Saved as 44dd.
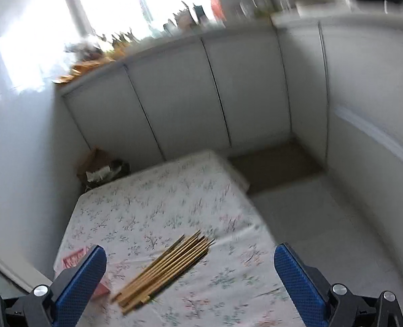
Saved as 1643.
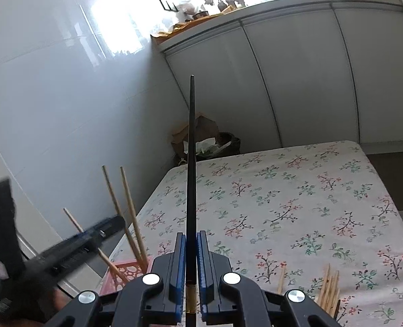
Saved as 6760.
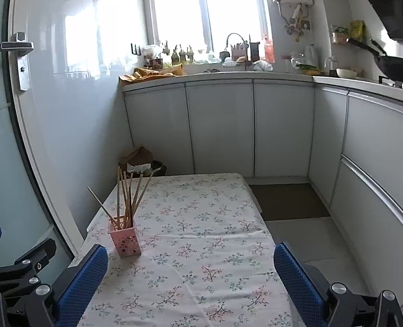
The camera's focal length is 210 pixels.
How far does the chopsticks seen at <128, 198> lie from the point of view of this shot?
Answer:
About 55.5cm from the camera.
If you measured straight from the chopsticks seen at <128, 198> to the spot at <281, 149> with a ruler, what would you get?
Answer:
Roughly 105.0cm.
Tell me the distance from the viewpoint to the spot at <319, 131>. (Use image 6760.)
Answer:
111.5cm or so.
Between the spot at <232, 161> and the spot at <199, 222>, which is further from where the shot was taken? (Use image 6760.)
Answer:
Probably the spot at <232, 161>.
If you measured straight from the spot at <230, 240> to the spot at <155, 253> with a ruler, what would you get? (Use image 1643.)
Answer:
15.3cm or so.
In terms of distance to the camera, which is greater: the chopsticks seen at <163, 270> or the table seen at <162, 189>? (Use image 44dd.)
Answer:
The more distant is the table.
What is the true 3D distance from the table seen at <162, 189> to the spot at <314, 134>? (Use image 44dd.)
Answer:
approx 79.9cm
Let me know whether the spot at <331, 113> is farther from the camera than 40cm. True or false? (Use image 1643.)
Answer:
true
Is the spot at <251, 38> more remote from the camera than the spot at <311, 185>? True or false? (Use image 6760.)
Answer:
true
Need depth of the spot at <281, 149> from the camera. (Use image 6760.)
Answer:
128.3cm.
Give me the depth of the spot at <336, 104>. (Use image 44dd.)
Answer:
66.7cm or so.
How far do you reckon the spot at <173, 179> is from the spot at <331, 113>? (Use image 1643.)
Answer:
Approximately 72.2cm.
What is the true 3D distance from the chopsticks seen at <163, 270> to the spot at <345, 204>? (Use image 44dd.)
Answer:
The distance is about 80.6cm.
